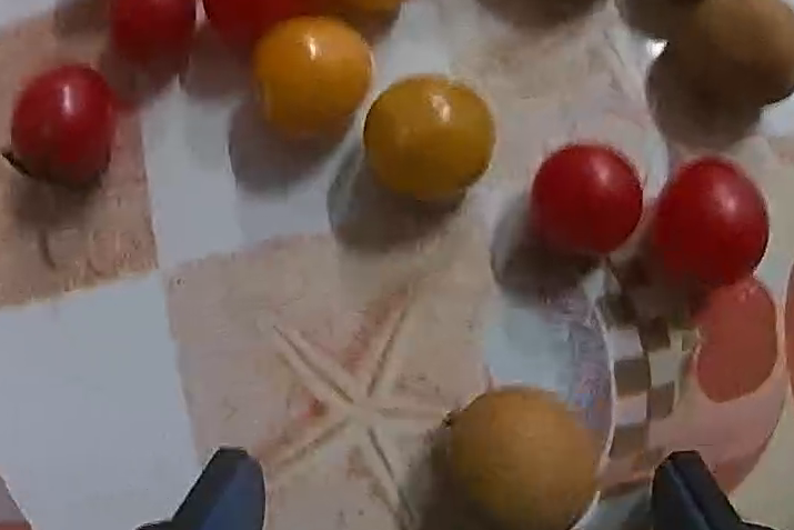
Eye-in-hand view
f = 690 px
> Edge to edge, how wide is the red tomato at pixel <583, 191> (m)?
0.020 m
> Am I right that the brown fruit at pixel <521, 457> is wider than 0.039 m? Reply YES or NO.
NO
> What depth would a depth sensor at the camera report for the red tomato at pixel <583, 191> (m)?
0.113 m
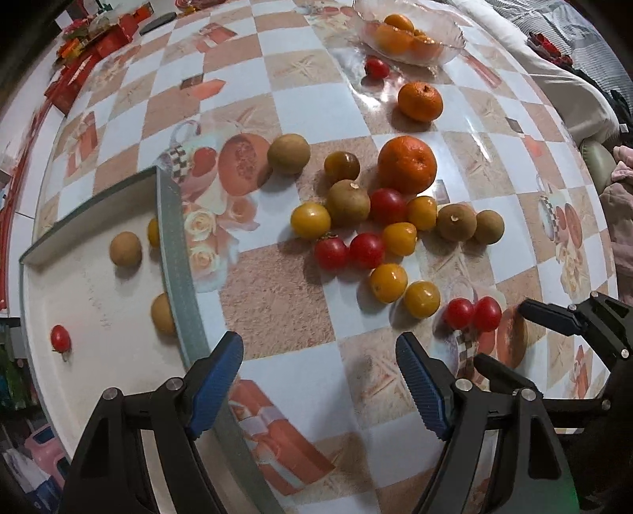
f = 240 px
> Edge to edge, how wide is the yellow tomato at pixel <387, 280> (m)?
0.021 m
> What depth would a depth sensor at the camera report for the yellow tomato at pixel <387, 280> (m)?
0.128 m
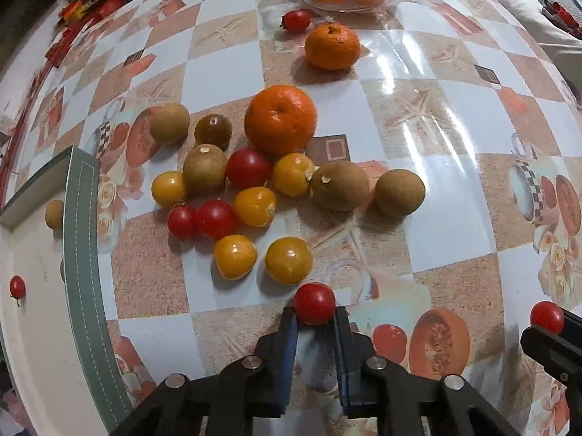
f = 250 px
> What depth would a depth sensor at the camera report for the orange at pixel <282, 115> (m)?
0.111 m
